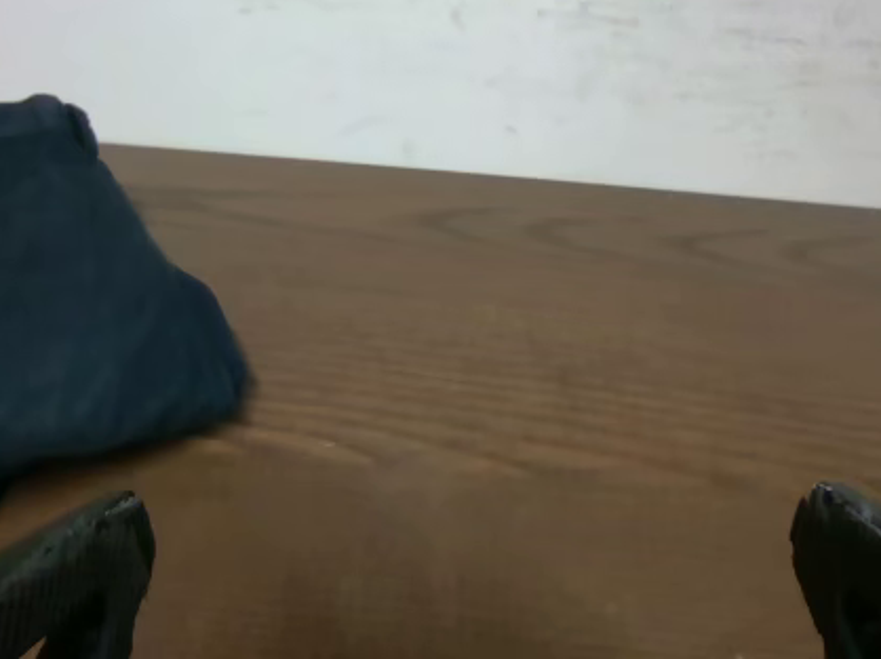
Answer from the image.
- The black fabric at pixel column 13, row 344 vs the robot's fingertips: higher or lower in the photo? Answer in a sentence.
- In the photo, the black fabric at pixel column 13, row 344 appears higher than the robot's fingertips.
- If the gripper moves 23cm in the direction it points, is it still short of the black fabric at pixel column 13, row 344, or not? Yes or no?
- no
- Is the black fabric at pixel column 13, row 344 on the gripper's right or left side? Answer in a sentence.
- With the gripper as reference, the black fabric at pixel column 13, row 344 sits to the left.
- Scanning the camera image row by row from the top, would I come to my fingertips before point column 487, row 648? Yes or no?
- Yes.
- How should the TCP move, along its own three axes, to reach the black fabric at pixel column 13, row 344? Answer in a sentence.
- In the tool frame, the offset from the fingertips to the black fabric at pixel column 13, row 344 is 17.5cm left, 6.3cm down and 15.0cm forward.
